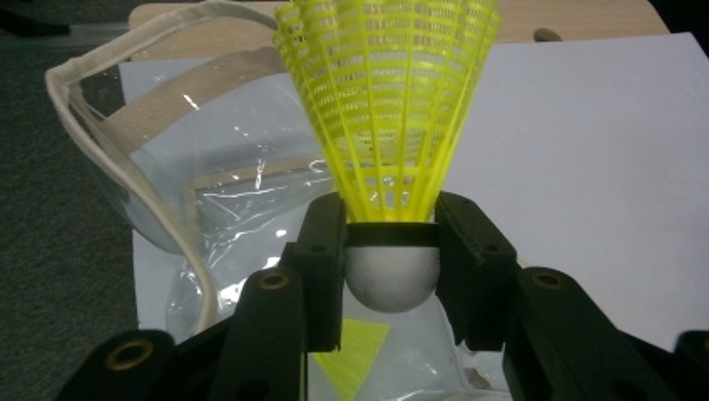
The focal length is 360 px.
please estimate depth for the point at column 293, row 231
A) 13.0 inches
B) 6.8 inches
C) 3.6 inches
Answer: A
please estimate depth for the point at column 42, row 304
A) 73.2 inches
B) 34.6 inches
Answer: B
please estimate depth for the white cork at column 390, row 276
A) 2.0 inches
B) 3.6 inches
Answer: B
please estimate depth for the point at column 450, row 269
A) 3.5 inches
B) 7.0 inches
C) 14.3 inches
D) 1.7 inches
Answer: A
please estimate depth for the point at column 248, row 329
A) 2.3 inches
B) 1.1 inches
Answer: A
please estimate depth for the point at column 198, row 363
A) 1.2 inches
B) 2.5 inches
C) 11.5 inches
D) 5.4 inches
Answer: B
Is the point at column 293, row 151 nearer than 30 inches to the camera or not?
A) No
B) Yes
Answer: B
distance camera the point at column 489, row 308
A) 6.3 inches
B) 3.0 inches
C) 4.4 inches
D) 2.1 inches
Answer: B
